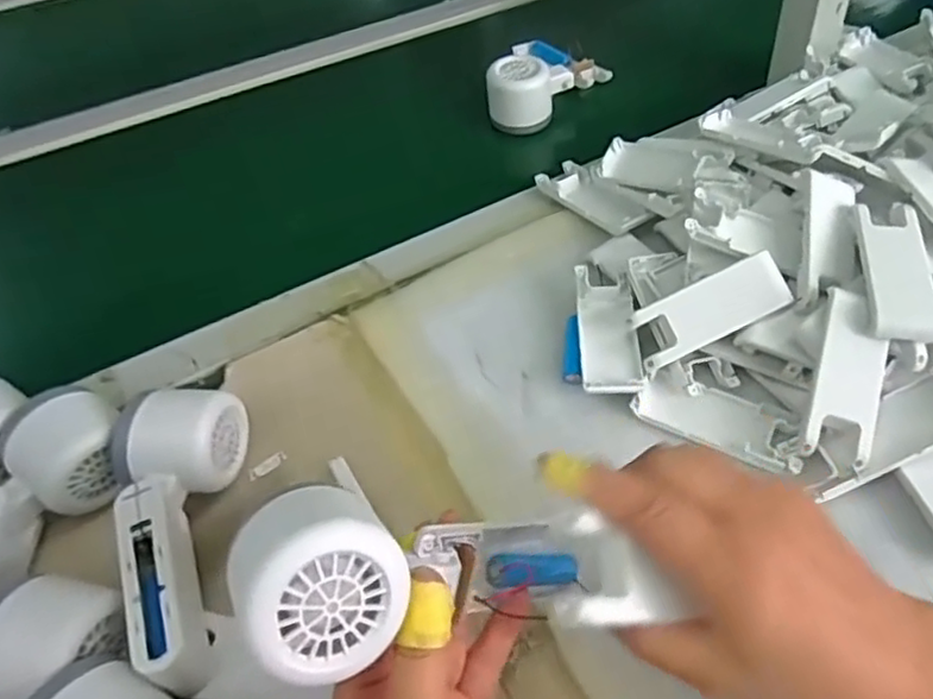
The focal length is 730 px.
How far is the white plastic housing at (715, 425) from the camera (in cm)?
45.3
